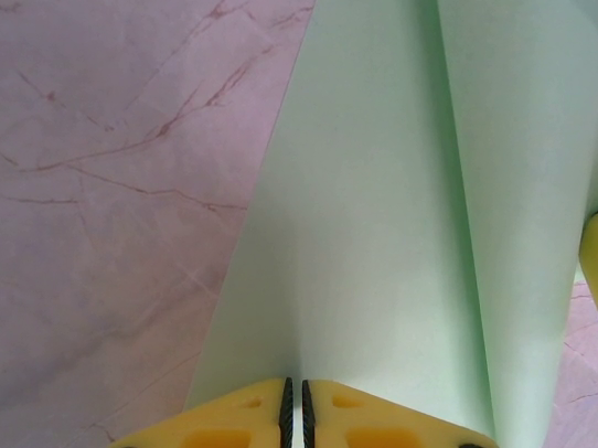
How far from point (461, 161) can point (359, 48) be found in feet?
0.106

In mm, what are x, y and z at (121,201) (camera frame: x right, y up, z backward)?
(-27, 3, -66)

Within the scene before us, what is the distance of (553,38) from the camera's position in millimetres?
87

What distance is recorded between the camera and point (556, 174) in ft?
0.312

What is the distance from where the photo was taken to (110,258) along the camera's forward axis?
0.222 ft

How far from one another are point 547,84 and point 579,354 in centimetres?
9.9

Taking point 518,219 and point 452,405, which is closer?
point 518,219

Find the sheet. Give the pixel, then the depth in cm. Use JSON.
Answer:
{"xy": [388, 214], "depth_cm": 8.8}

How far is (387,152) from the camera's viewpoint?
8.3 cm

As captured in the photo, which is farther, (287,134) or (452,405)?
(452,405)

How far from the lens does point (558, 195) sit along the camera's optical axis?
97 mm

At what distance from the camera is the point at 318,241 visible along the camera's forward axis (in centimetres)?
8.3

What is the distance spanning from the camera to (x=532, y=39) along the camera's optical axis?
0.085 meters

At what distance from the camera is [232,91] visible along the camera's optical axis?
67 millimetres

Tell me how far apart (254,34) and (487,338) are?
0.091 meters

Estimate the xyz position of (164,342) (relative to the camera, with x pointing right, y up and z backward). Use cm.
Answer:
(-2.4, -2.1, -7.7)

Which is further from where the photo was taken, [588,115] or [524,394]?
[524,394]

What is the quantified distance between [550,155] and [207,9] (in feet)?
0.247
